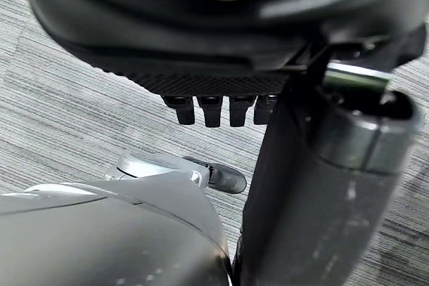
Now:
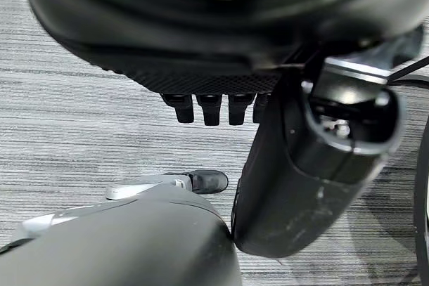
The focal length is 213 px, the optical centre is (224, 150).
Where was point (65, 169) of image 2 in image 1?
[93, 117]
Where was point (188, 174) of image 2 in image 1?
[208, 166]
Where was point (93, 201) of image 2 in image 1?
[109, 158]
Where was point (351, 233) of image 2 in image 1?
[353, 285]
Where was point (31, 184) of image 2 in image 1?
[57, 121]
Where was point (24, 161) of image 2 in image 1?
[58, 97]
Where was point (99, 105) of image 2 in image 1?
hidden
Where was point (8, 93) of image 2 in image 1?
hidden
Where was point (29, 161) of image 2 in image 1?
[62, 99]
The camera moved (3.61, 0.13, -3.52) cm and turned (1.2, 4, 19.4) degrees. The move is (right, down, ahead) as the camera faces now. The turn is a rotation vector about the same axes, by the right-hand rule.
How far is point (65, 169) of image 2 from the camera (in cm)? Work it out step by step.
In image 1: (93, 117)
Lens distortion: small
Without the rotation = (93, 117) rotated by (-1.2, -4, -19.4) degrees = (69, 170)
Disparity in x = 69 - 65 = 4 px, too small to triangulate
Estimated depth: about 58.4 cm
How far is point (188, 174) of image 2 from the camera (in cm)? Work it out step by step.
In image 1: (208, 166)
Lens distortion: small
Without the rotation = (208, 166) rotated by (-1.2, -4, -19.4) degrees = (200, 177)
Disparity in x = 200 - 188 = 12 px
Pixels from centre = 200 - 224 = -24 px
Depth = (focal length * move right - pixels from centre * move ahead) / disparity = (213 * 3.61 - (-24) * (-3.52)) / 12 = (768.93 - 84.48) / 12 = 684.45 / 12 = 57.0 cm
